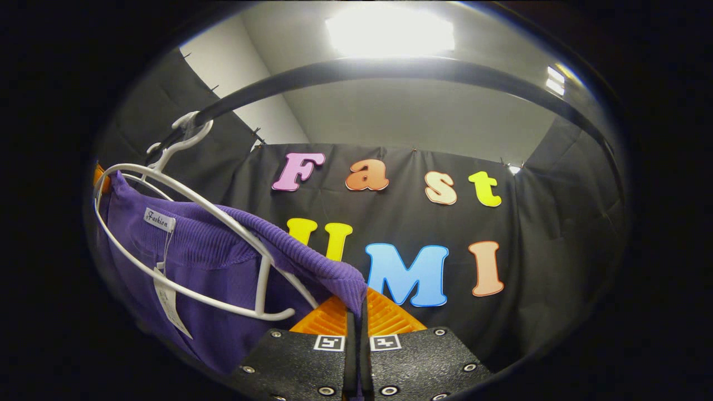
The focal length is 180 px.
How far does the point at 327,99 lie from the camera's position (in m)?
1.897

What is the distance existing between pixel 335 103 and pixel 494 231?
2.283 m

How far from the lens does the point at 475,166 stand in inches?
37.31

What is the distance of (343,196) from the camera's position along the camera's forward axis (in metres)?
0.882

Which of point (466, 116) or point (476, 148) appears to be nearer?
point (466, 116)

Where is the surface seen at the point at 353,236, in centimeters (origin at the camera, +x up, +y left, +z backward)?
(-15.5, 1.7, -74.6)

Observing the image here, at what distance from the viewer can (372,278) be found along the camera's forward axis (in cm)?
62.6

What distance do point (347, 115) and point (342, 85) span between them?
1.796 ft

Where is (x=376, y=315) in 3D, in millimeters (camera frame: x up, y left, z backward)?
(-80, -12, -93)

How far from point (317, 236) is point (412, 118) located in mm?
2096

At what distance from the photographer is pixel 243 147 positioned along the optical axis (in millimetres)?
1054

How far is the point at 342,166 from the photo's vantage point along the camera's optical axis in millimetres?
1009

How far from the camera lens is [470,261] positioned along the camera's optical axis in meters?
0.594

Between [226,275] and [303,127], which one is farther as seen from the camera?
[303,127]

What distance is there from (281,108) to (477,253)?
8.795 ft

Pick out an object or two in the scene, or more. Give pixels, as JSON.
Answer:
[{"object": "paper tag", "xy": [167, 304]}, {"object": "white hanger", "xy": [184, 245]}]

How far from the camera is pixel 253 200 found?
898 millimetres

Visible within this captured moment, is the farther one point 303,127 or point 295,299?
point 303,127
